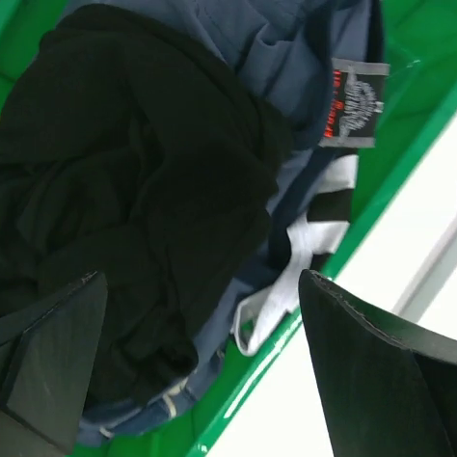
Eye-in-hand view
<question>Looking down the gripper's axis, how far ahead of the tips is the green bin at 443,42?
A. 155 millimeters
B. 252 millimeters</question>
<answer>A. 155 millimeters</answer>
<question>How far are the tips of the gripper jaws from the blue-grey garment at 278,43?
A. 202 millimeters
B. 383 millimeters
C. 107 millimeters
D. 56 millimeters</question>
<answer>C. 107 millimeters</answer>
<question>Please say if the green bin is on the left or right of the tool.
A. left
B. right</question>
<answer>B. right</answer>
